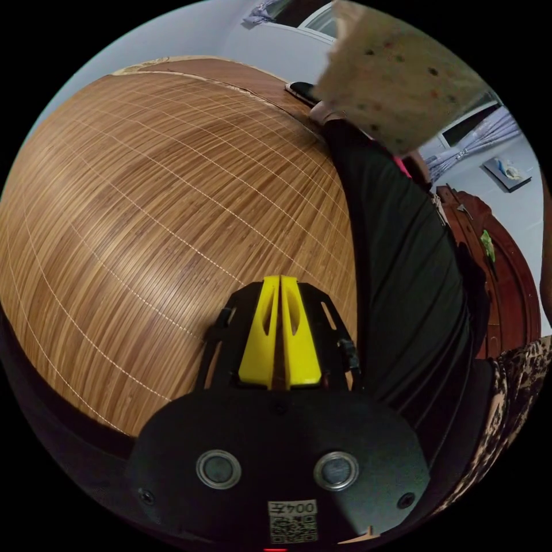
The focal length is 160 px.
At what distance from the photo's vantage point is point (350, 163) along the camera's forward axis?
0.396 metres

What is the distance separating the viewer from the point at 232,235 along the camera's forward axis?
0.231 m

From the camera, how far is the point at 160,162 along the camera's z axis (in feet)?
0.623

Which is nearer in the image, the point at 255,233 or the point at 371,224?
the point at 255,233

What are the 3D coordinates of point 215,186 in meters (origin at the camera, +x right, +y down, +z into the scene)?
(-0.105, -0.159, 0.232)

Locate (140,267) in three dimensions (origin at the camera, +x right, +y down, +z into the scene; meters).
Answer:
(-0.175, -0.018, 0.161)

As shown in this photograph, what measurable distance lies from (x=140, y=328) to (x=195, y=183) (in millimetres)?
228

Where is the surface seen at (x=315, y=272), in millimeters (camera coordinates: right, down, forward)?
(68, -17, 293)

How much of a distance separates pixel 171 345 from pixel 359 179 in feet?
1.842

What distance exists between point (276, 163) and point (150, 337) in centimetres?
39.8

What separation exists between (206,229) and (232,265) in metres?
0.064

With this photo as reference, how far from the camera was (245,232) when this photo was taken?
0.241 meters

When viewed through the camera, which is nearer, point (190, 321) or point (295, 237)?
point (190, 321)

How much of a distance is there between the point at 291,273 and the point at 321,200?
215mm

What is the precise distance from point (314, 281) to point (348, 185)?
339 millimetres

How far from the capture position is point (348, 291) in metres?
0.331

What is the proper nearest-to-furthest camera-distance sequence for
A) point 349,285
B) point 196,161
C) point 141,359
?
point 141,359, point 196,161, point 349,285

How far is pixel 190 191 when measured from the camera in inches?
8.27

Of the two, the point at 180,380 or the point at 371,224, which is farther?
the point at 371,224

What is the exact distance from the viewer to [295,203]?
1.007 feet

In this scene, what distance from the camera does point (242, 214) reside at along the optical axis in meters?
0.246

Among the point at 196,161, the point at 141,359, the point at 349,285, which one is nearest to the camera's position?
the point at 141,359

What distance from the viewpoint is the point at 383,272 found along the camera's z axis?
0.336 meters
